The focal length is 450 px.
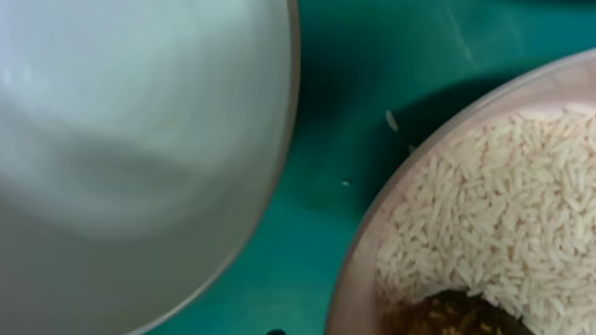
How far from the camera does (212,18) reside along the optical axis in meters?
0.122

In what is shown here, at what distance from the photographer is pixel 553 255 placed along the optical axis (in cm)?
12.3

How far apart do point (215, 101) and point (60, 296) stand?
61 mm

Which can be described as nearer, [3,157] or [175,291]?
[175,291]

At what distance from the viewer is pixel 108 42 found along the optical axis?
0.129m

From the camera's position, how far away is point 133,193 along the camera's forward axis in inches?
5.29

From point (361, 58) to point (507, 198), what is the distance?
5.8 cm

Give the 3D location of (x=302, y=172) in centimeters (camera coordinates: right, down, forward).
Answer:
(0.2, 0.2, 13.0)

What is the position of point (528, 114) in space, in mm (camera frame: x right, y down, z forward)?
(64, -15, 120)

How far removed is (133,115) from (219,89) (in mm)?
26

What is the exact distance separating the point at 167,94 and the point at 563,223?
0.386 feet

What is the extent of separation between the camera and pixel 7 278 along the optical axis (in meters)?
0.113

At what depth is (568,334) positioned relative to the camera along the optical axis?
0.409 ft

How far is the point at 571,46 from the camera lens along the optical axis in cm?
11.2

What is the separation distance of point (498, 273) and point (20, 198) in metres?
0.138

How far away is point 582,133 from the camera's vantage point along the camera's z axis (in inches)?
4.67

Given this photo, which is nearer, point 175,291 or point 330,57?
point 175,291

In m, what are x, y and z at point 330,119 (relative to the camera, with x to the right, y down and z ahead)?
(0.009, -0.013, 0.126)

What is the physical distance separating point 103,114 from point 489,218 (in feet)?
0.374

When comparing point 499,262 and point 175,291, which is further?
point 499,262

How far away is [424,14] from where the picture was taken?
0.117 m
